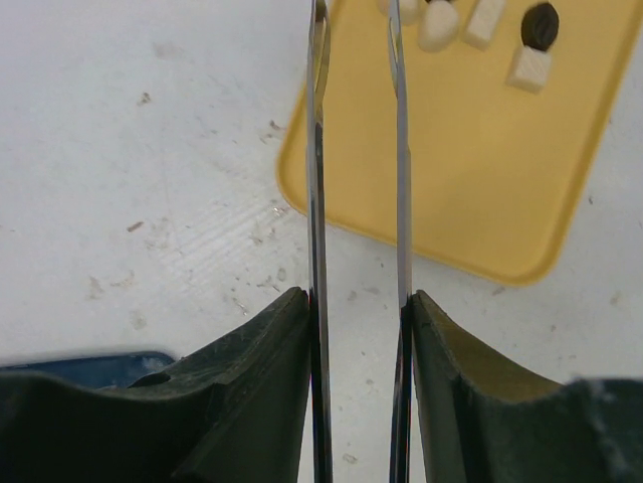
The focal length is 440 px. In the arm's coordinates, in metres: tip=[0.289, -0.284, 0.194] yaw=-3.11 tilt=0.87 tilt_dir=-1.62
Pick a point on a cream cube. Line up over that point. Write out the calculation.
Cream cube: pixel (530, 62)
Spot straight below the gripper: (348, 264)
Offset right in the picture ≈ 0.132 m
Offset up in the picture ≈ 0.147 m
Picture right, in the arm's axes = (cos(yaw), sin(yaw)) = (cos(-3.11), sin(-3.11)) = (-1.000, -0.032)
Picture up, in the arm's axes = (-sin(yaw), cos(yaw)) = (0.032, -1.000)
Move = offset right * picture right + offset up * picture up = 0.132 * (-1.000, -0.032) + 0.147 * (0.032, -1.000) = (-0.127, -0.151) m
Goal = tip + move = (0.289, -0.284) + (-0.127, -0.151) = (0.162, -0.435) m
Length of the move = sqrt((-0.127)^2 + (-0.151)^2) = 0.197 m
Lined up already (within 0.02 m)? 0.197 >= 0.02, so no
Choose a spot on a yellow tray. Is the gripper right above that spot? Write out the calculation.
Yellow tray: pixel (504, 141)
Spot straight below the gripper: (348, 264)
Offset right in the picture ≈ 0.119 m
Offset up in the picture ≈ 0.093 m
Picture right, in the arm's axes = (cos(yaw), sin(yaw)) = (cos(-3.11), sin(-3.11)) = (-1.000, -0.032)
Picture up, in the arm's axes = (-sin(yaw), cos(yaw)) = (0.032, -1.000)
Move = offset right * picture right + offset up * picture up = 0.119 * (-1.000, -0.032) + 0.093 * (0.032, -1.000) = (-0.116, -0.097) m
Goal = tip + move = (0.289, -0.284) + (-0.116, -0.097) = (0.173, -0.381) m
Length of the move = sqrt((-0.116)^2 + (-0.097)^2) = 0.151 m
Lined up (within 0.02 m)? 0.151 >= 0.02, so no
